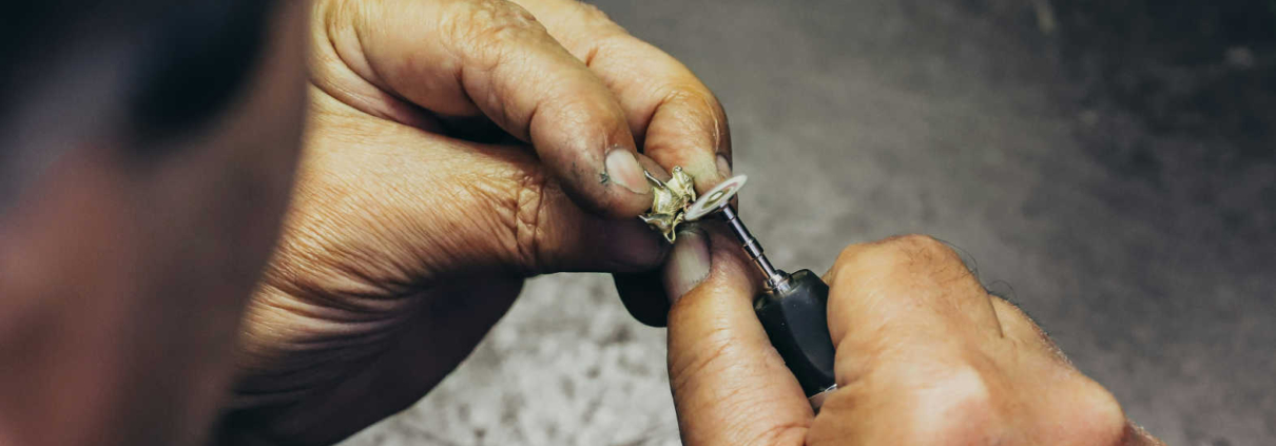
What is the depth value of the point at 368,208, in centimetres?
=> approx. 31.9 cm
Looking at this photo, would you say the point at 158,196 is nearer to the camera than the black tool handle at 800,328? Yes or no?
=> yes
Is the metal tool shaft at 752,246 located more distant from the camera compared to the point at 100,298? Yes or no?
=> yes
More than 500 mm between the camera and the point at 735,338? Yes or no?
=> no
